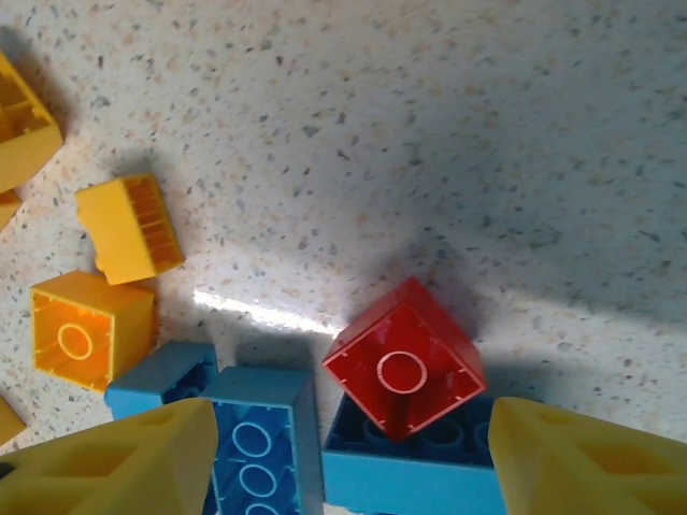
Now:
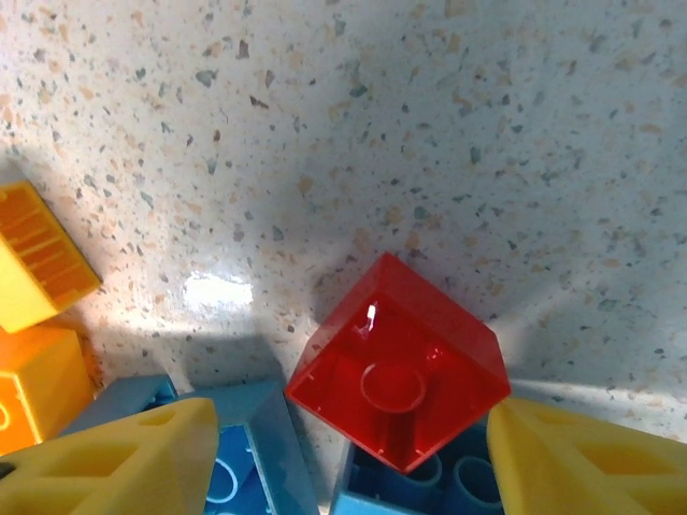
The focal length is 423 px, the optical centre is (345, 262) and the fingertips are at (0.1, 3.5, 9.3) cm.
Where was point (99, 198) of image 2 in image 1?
[204, 197]
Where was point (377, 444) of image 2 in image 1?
[381, 415]
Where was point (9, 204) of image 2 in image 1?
[139, 188]
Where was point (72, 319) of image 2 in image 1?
[150, 285]
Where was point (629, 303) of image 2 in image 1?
[580, 348]
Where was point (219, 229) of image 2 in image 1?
[289, 238]
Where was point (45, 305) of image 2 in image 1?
[148, 267]
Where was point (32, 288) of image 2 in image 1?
[144, 252]
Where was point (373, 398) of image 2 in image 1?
[385, 380]
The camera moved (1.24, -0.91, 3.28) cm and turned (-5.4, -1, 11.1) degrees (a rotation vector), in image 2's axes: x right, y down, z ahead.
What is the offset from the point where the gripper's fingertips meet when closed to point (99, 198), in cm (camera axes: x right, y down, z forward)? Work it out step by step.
In image 1: (204, 197)
Lens distortion: small
Corrected for the turn = (204, 197) rotated by (5.4, 1, -11.1) degrees = (196, 184)
Parallax in x = 196 − 99 = 97 px
Pixels from centre = 196 − 345 = -149 px
Depth = (focal length × move right − pixels from centre × move ahead) / parallax = (423 × 1.24 − (-149) × 3.28) / 97 = (524.52 − (-488.72)) / 97 = 1013.24 / 97 = 10.4 cm
Right of the camera = (x − centre x) × depth / focal length = (99 − 345) × 10.4 / 423 = -6.0 cm
Down from the camera = (y − centre y) × depth / focal length = (198 − 262) × 10.4 / 423 = -1.6 cm
Offset = (right, down, depth) − fingertips = (-6.0, -1.6, 10.4) − (0.1, 3.5, 9.3) = (-6.1, -5.1, 1.1) cm
Is that point where the fingertips would close? no
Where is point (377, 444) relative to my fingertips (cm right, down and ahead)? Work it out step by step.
In image 1: (381, 415)
Lens distortion: small
Corrected for the turn = (381, 415) rotated by (5.4, 1, -11.1) degrees = (412, 362)
Parallax in y = 362 − 444 = -82 px
Pixels from centre = 362 − 262 = 100 px
Depth = (focal length × move down − pixels from centre × move ahead) / parallax = (423 × (-0.91) − 100 × 3.28) / (-82) = (-384.93 − 328) / (-82) = -712.93 / (-82) = 8.7 cm
Right of the camera = (x − centre x) × depth / focal length = (377 − 345) × 8.7 / 423 = 0.7 cm
Down from the camera = (y − centre y) × depth / focal length = (444 − 262) × 8.7 / 423 = 3.7 cm
Offset = (right, down, depth) − fingertips = (0.7, 3.7, 8.7) − (0.1, 3.5, 9.3) = (0.6, 0.2, -0.6) cm
Is that point where the fingertips would close? yes
